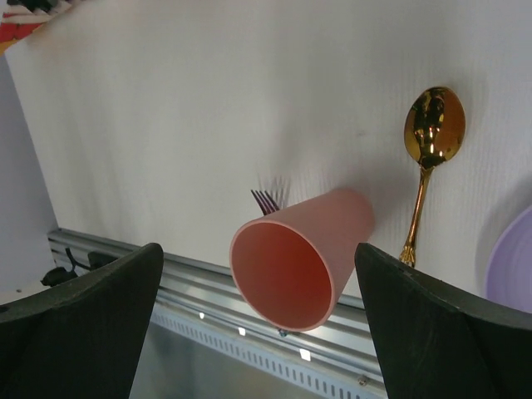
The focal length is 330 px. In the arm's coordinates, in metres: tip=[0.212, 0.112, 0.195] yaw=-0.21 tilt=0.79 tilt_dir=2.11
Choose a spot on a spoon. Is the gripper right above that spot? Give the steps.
Spoon: at (435, 125)
Spot straight below the gripper: (375, 172)
Gap right in the image ≈ 0.046 m
Gap up in the image ≈ 0.047 m
Image right, in the arm's axes = (cos(yaw), sin(yaw)) = (cos(-0.21), sin(-0.21)) = (0.978, -0.208)
Image up, in the arm's axes = (-sin(yaw), cos(yaw)) = (0.208, 0.978)
Move = gap right × image right + gap up × image up = 0.046 × (0.978, -0.208) + 0.047 × (0.208, 0.978) = (0.055, 0.036) m
Target = tip + move = (0.212, 0.112) + (0.055, 0.036) = (0.267, 0.148) m
Length of the move = √(0.055² + 0.036²) = 0.066 m
Lined up (within 0.02 m)? 0.066 ≥ 0.02, so no
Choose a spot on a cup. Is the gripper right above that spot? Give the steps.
Cup: at (293, 255)
Spot straight below the gripper: (375, 172)
Gap right in the image ≈ -0.043 m
Gap up in the image ≈ -0.066 m
Image right, in the arm's axes = (cos(yaw), sin(yaw)) = (cos(-0.21), sin(-0.21)) = (0.978, -0.208)
Image up, in the arm's axes = (-sin(yaw), cos(yaw)) = (0.208, 0.978)
Move = gap right × image right + gap up × image up = -0.043 × (0.978, -0.208) + (-0.066) × (0.208, 0.978) = (-0.056, -0.056) m
Target = tip + move = (0.212, 0.112) + (-0.056, -0.056) = (0.156, 0.056) m
Length of the move = √((-0.056)² + (-0.056)²) = 0.079 m
Lined up (within 0.02 m)? 0.079 ≥ 0.02, so no
